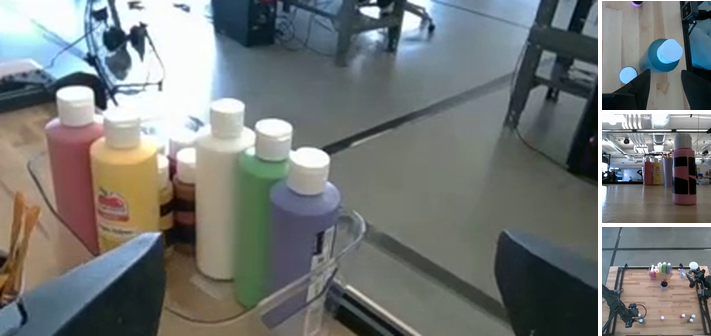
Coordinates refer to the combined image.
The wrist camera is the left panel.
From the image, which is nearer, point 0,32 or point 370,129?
point 370,129

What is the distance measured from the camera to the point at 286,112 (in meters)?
2.841

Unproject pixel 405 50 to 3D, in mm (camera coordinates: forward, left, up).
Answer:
(3901, -766, 843)

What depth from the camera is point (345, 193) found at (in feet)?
7.339

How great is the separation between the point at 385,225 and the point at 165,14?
273.9 cm

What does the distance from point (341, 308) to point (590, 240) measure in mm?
1984

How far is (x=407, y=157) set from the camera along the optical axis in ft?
8.388

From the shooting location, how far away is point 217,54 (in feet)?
11.363

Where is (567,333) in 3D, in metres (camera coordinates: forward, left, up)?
(0.085, -0.042, -0.026)

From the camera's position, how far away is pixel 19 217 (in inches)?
11.45

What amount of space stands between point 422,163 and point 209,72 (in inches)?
55.60

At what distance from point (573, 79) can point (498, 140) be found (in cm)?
82.0

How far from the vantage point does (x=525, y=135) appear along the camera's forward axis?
288.0 centimetres

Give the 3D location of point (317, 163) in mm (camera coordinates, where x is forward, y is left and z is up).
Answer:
(359, -12, 3)

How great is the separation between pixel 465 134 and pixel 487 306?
4.222ft

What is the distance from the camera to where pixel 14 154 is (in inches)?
25.45

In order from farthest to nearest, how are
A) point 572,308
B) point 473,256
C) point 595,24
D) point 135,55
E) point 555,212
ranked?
point 595,24 → point 135,55 → point 555,212 → point 473,256 → point 572,308

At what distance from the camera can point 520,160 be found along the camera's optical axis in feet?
8.641

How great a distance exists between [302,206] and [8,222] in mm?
341

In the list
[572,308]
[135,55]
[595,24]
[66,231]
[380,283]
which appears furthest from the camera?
[595,24]

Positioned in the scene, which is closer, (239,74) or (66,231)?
(66,231)

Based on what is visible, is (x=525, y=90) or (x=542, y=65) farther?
(x=542, y=65)

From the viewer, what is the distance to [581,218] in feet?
7.367
